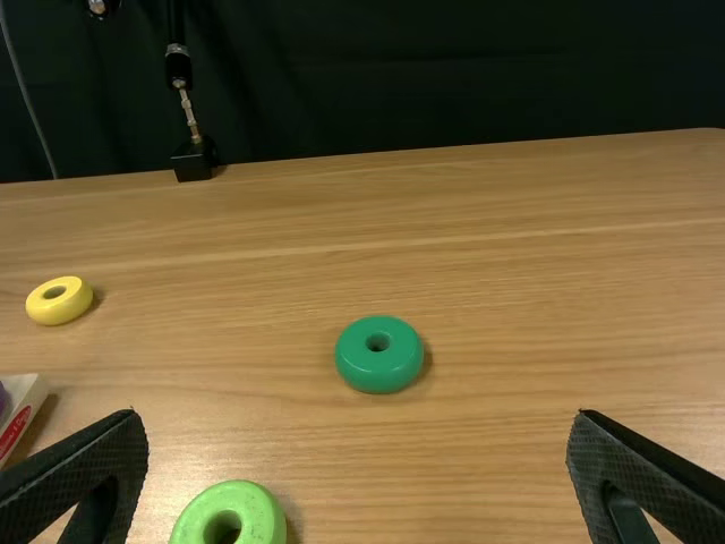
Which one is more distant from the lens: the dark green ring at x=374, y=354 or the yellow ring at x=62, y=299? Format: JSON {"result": "yellow ring"}
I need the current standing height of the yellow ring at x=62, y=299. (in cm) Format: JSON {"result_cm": 2.0}
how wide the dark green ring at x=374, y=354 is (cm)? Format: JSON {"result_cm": 5.5}
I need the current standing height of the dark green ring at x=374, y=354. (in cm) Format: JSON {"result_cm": 2.1}
